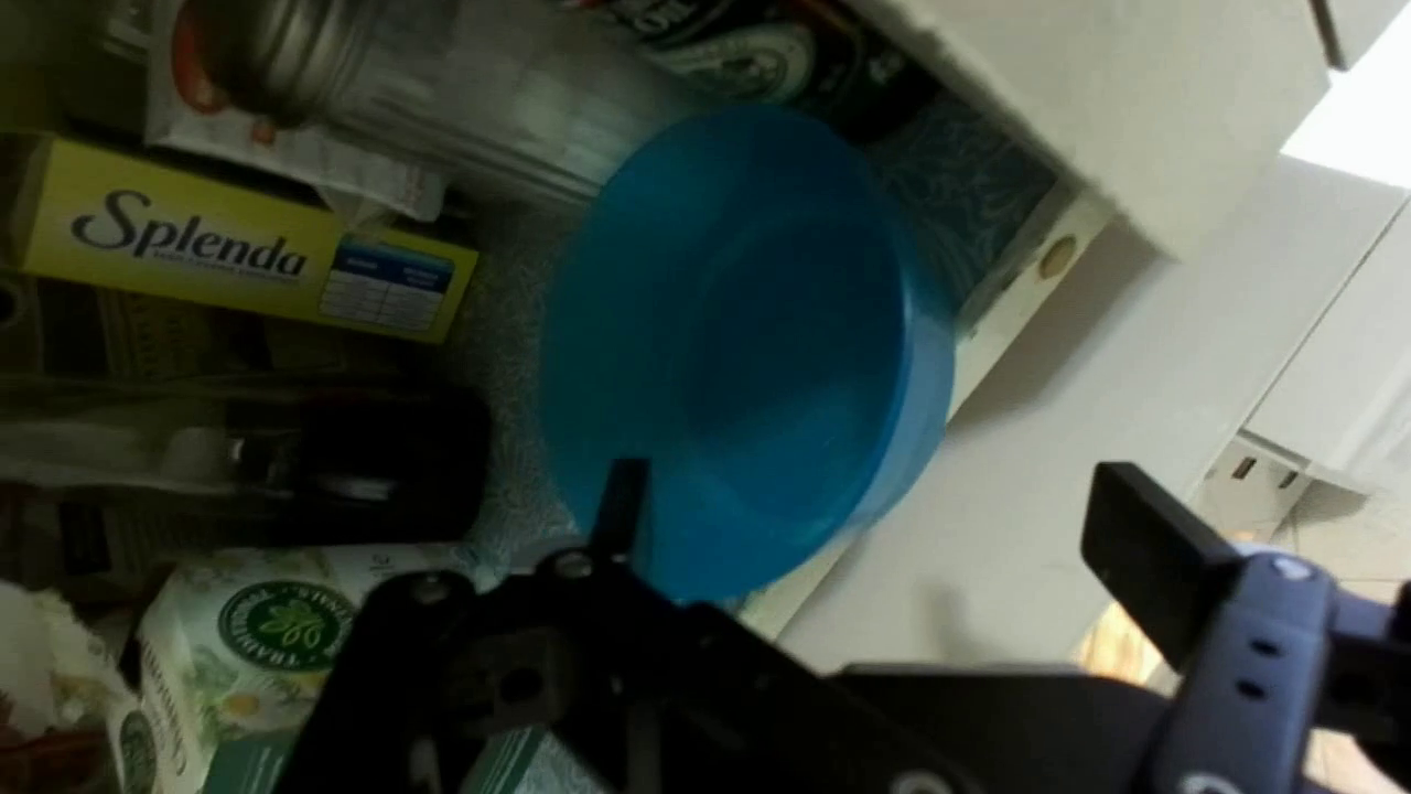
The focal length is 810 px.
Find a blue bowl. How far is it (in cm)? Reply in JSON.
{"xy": [746, 351], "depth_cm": 23.3}
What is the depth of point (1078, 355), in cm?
27.5
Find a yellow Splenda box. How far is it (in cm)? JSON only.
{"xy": [125, 224], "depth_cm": 27.2}
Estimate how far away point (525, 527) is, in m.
0.305
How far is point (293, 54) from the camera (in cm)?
16.9
